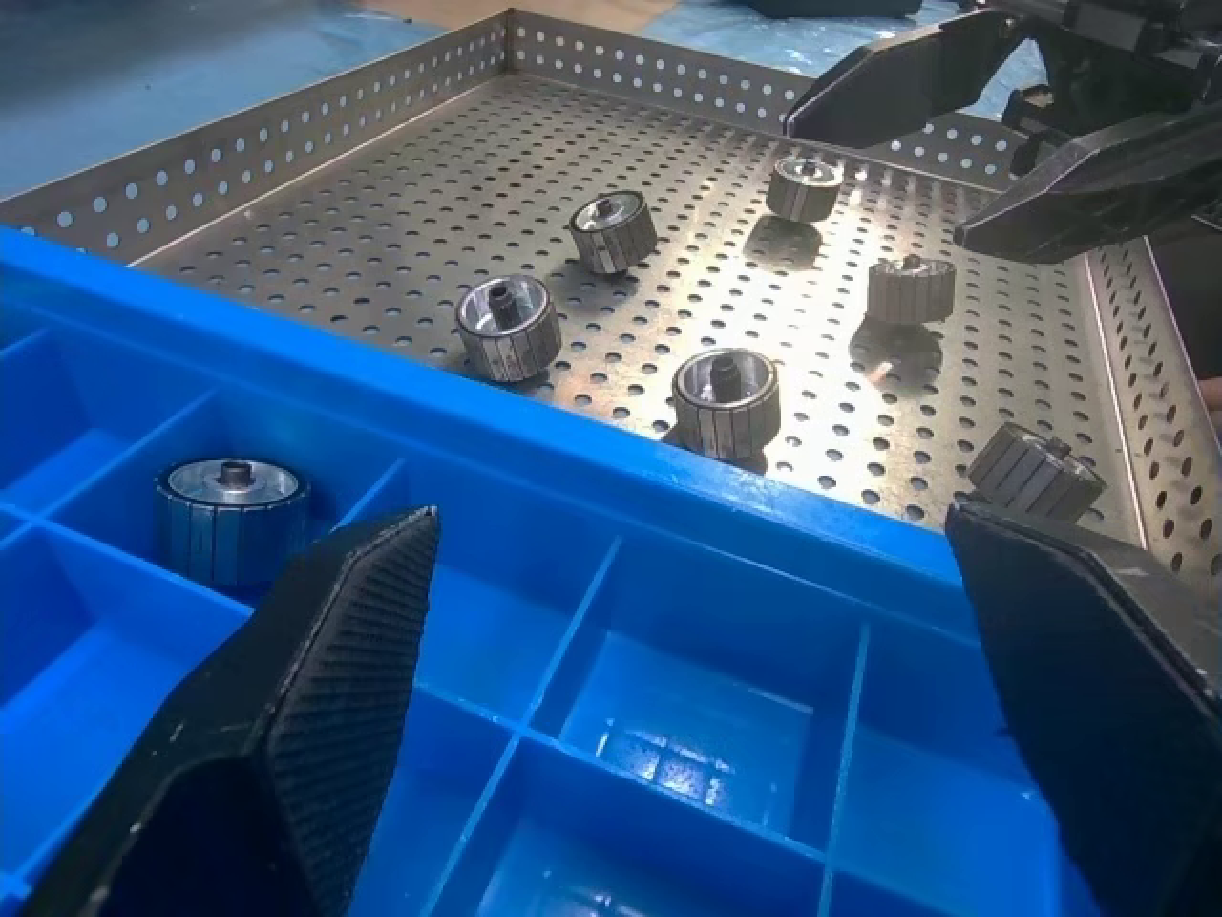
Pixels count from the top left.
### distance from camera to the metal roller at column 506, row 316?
0.287 m.

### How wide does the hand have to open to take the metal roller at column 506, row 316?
0.035 m.

